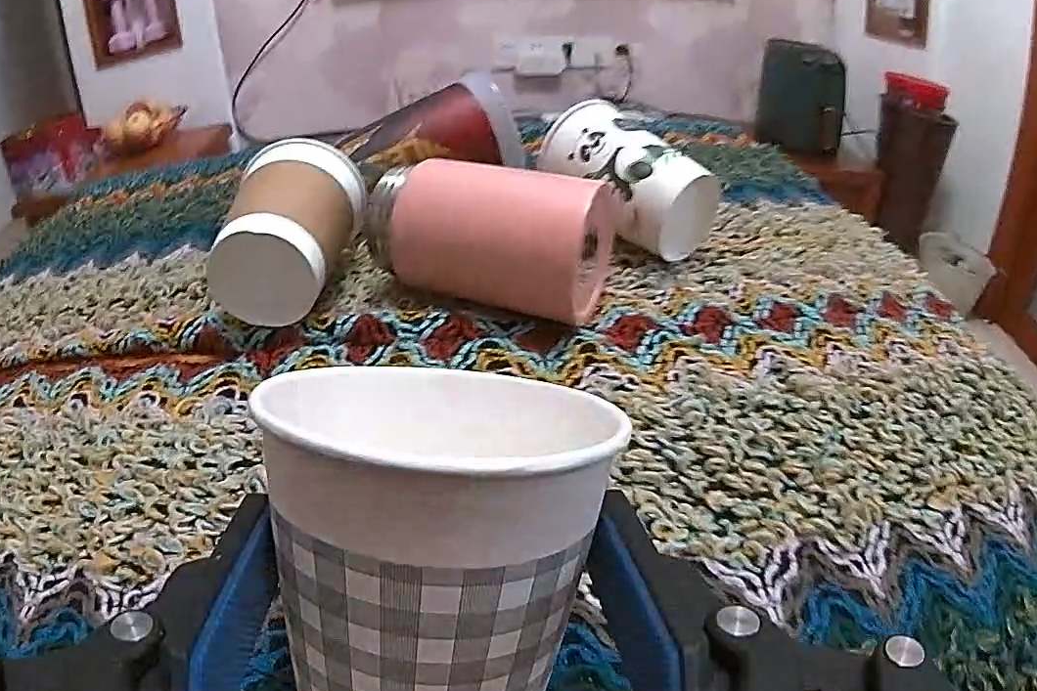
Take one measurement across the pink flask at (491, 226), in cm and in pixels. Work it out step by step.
True span ≈ 6.2 cm
Endpoints: (473, 302), (506, 167)
Span in the image = sqrt((506 - 473)^2 + (302 - 167)^2) = 139 px
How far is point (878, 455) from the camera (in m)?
0.18
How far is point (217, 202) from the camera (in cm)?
43.2
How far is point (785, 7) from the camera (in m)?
1.34
